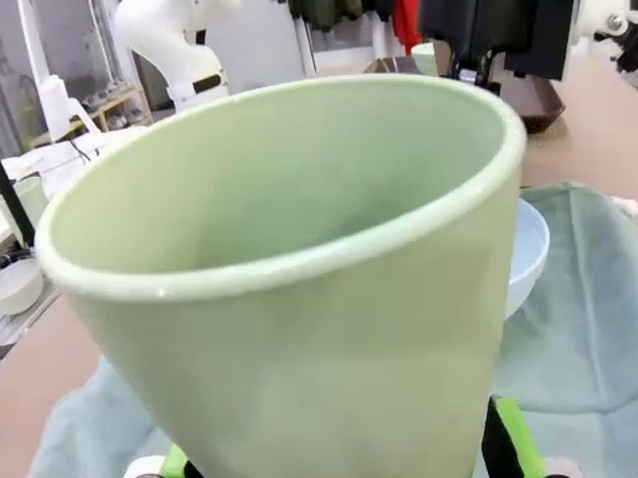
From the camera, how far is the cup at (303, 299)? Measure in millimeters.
51 mm
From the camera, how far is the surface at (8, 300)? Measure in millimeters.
643 mm
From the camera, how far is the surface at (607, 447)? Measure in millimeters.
171 mm
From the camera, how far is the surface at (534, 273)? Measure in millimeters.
211 mm
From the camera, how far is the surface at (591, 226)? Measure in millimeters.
291 mm
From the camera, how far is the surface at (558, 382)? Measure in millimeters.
211 mm
